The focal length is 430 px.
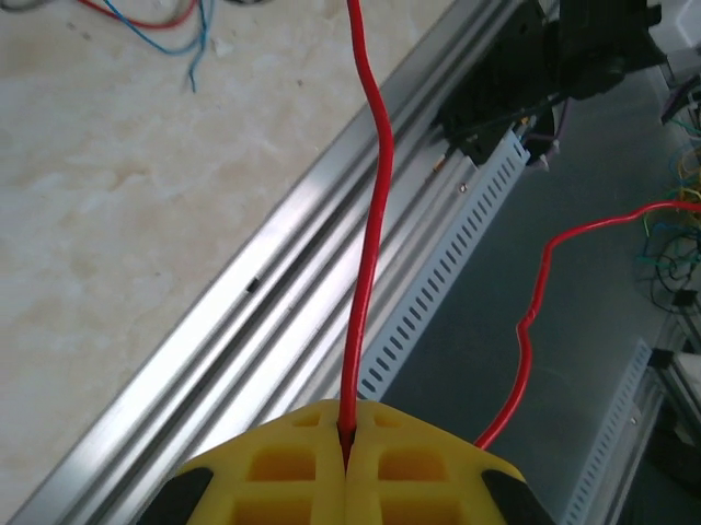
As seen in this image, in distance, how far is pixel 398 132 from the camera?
1.241 ft

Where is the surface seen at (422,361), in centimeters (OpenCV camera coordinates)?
(7.2, 8.7, 39.5)

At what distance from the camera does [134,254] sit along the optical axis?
0.269m

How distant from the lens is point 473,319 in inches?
16.86

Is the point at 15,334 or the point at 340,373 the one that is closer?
the point at 15,334

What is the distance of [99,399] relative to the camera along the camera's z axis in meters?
0.261

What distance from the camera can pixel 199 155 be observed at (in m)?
0.289

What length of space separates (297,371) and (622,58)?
1.131 ft

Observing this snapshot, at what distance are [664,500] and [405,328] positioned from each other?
595mm

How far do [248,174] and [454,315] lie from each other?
9.19 inches

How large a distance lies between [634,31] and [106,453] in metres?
0.453

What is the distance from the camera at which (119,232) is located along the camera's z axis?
0.265 m

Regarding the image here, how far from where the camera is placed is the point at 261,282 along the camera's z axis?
1.026 feet

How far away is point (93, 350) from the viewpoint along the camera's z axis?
0.258m

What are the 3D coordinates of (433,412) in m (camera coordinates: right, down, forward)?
(0.084, 0.137, 0.402)

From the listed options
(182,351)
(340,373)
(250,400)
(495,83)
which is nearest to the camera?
(182,351)

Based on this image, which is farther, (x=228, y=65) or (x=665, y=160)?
(x=665, y=160)
